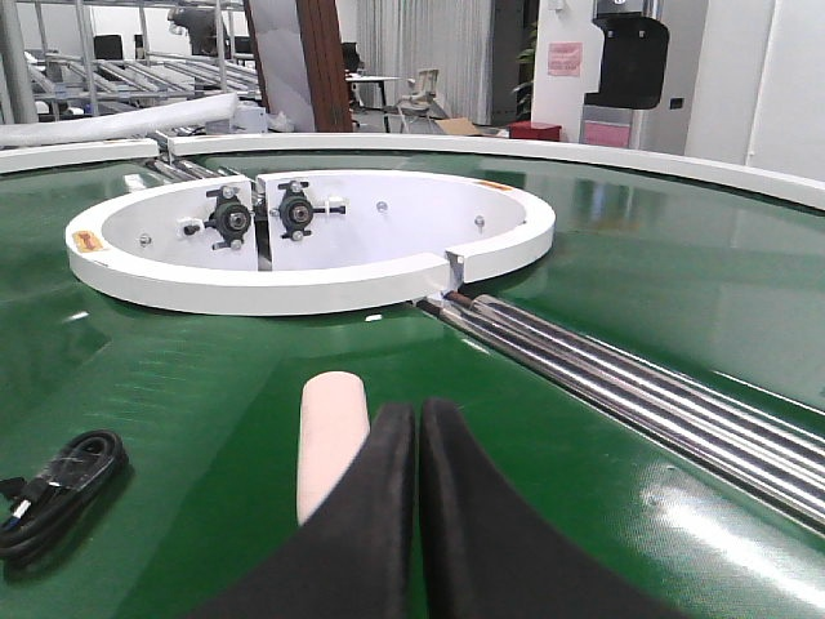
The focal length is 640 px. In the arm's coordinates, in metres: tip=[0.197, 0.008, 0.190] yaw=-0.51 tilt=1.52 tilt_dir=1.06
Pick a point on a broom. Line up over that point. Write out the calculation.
Broom: pixel (330, 432)
Where the gripper would land: below the image
Gap right in the image ≈ -0.039 m
Gap up in the image ≈ 0.185 m
Image right, in the arm's axes = (cos(yaw), sin(yaw)) = (cos(-0.51), sin(-0.51)) = (0.873, -0.488)
Image up, in the arm's axes = (-sin(yaw), cos(yaw)) = (0.488, 0.873)
Move = gap right · image right + gap up · image up = -0.039 · (0.873, -0.488) + 0.185 · (0.488, 0.873) = (0.056, 0.181) m
New position = tip + move = (0.197, 0.008) + (0.056, 0.181) = (0.253, 0.189) m
Length of the move = √(0.056² + 0.181²) = 0.189 m
Lined up already (within 0.02 m)? 0.189 ≥ 0.02, so no
